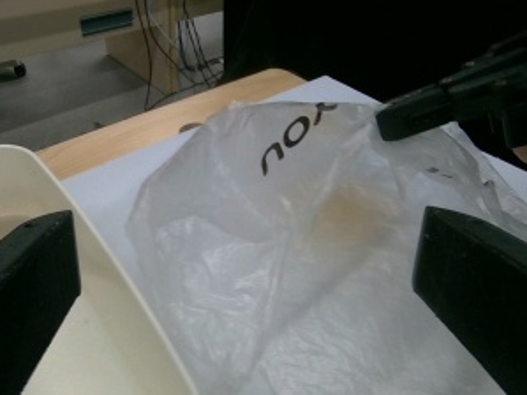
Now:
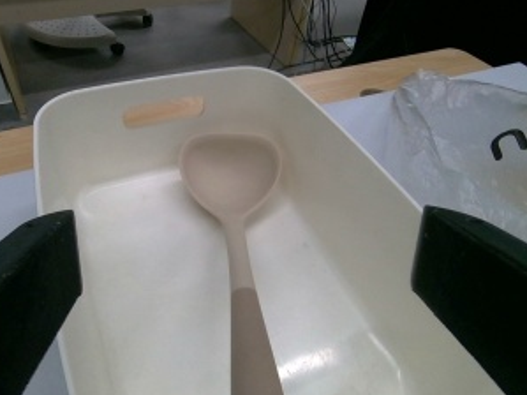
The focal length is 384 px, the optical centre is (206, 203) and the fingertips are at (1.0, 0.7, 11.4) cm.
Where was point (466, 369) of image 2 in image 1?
out of view
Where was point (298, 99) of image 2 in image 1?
[43, 173]
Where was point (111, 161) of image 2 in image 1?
out of view
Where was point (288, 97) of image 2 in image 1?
[37, 171]
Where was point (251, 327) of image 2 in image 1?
out of view
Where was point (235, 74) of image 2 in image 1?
out of view
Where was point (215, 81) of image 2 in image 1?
out of view
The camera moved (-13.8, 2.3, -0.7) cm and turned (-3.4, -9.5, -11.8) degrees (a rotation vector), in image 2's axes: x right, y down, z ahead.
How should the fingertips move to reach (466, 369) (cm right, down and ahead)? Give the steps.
In image 1: out of view, so can't triangulate
Estimated depth ≈ 20.1 cm
Right of the camera ≈ 13.8 cm
Down from the camera ≈ 8.8 cm
From the fingertips = (right, down, depth) - fingertips = (13.8, 8.8, 20.1) - (1.0, 0.7, 11.4) = (12.8, 8.1, 8.7) cm
Is that point where the fingertips would close? no
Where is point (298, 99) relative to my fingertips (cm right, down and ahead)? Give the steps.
In image 1: (43, 173)
Lens distortion: small
With the camera's turn undone = (43, 173) rotated by (3.4, 9.5, 11.8) degrees = (124, 127)
Shift in x = 124 - 298 = -174 px
Pixels from centre = 124 - 206 = -82 px
Depth = (focal length * move right - pixels from centre * move ahead) / shift = (384 * (-13.8) - (-82) * (-0.7)) / (-174) = (-5299.2 - 57.4) / (-174) = -5356.6 / (-174) = 30.8 cm
Right of the camera = (x - centre x) * depth / focal length = (298 - 206) * 30.8 / 384 = 7.4 cm
Down from the camera = (y - centre y) * depth / focal length = (99 - 203) * 30.8 / 384 = -8.3 cm
From the fingertips = (right, down, depth) - fingertips = (7.4, -8.3, 30.8) - (1.0, 0.7, 11.4) = (6.4, -9.0, 19.4) cm
Is that point where the fingertips would close? no
